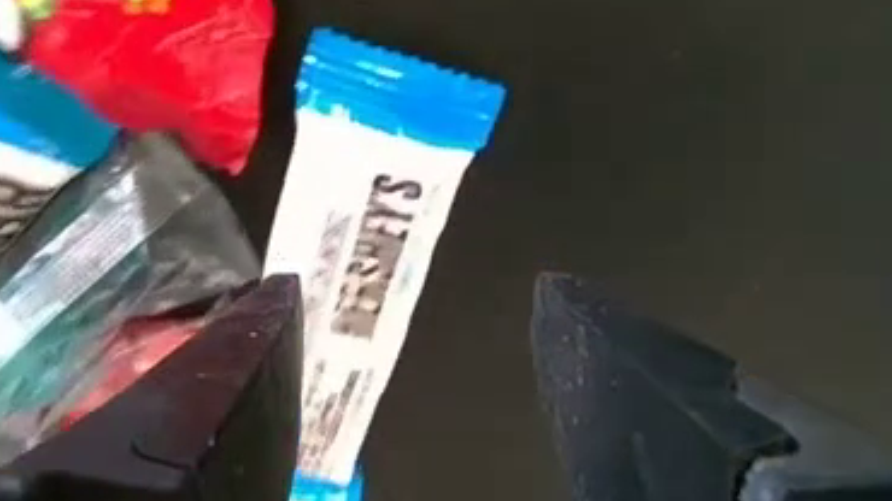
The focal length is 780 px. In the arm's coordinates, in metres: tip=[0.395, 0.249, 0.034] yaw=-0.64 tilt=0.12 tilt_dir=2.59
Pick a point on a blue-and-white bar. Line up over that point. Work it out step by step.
Blue-and-white bar: pixel (365, 256)
Going straight down, the gripper lands at: (436, 220)
Error right in the picture: about -0.012 m
Error up in the picture: about -0.006 m
Picture right, in the arm's axes = (cos(yaw), sin(yaw)) = (cos(-0.64), sin(-0.64)) = (0.802, -0.597)
Picture up, in the arm's axes = (-sin(yaw), cos(yaw)) = (0.597, 0.802)
Move = error right * picture right + error up * picture up = -0.012 * (0.802, -0.597) + (-0.006) * (0.597, 0.802) = (-0.013, 0.002) m
Target = tip + move = (0.395, 0.249) + (-0.013, 0.002) = (0.382, 0.251) m
Length of the move = sqrt((-0.013)^2 + 0.002^2) = 0.013 m
Lined up to begin with (within 0.02 m)? 0.013 < 0.02, so yes
